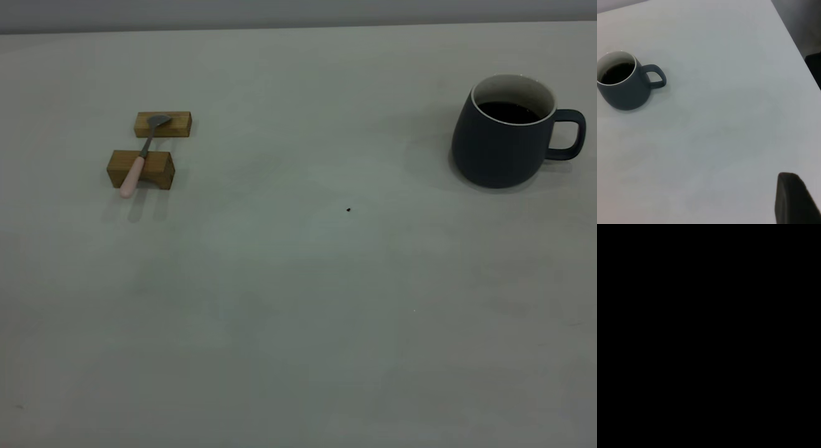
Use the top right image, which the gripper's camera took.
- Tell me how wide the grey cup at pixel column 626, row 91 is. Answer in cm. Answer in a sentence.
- The real width of the grey cup at pixel column 626, row 91 is roughly 11.4 cm.
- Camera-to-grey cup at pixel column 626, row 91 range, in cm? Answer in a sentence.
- The grey cup at pixel column 626, row 91 appears at a camera distance of 51.5 cm.
